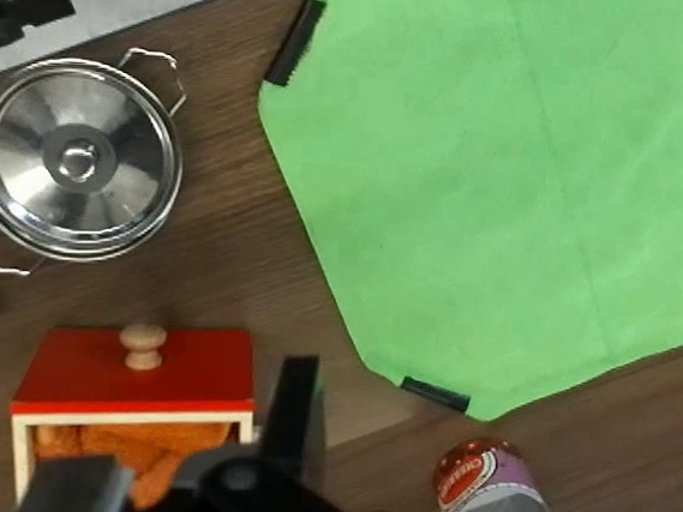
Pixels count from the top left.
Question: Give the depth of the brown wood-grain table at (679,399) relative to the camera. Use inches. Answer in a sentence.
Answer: The range from the camera to the brown wood-grain table at (679,399) is 22.7 inches.

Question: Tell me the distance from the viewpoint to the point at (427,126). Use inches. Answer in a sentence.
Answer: The point at (427,126) sits 19.5 inches from the camera.

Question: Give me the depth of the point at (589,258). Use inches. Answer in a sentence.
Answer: The point at (589,258) lies at roughly 20.8 inches from the camera.

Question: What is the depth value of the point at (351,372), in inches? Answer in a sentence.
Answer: Looking through the camera, the point at (351,372) is about 21.6 inches away.

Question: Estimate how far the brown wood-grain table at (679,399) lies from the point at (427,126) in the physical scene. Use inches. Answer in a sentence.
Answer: A straight line from the point at (427,126) to the brown wood-grain table at (679,399) would be 10.3 inches long.

